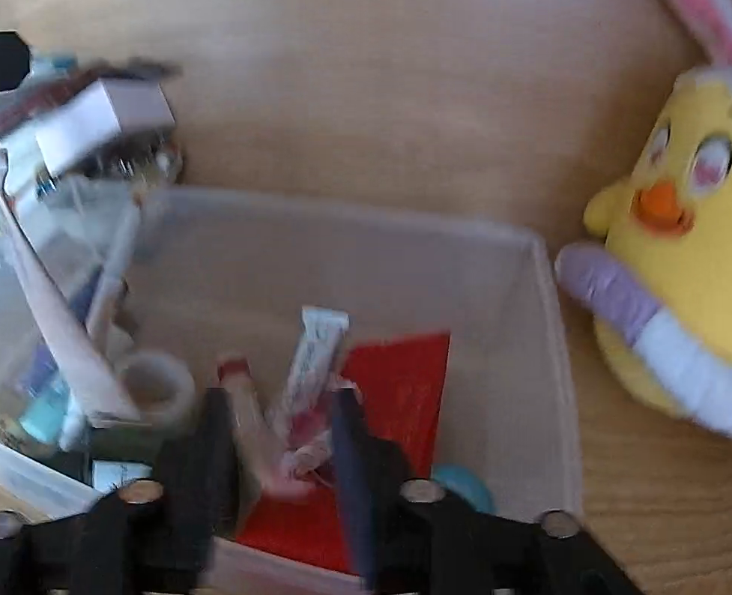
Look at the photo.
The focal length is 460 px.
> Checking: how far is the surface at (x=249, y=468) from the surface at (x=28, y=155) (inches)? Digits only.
10.5
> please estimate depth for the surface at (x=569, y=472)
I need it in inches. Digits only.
4.6
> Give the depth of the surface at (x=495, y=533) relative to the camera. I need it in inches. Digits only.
2.9
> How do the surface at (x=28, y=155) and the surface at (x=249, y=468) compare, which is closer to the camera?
surface at (x=249, y=468)
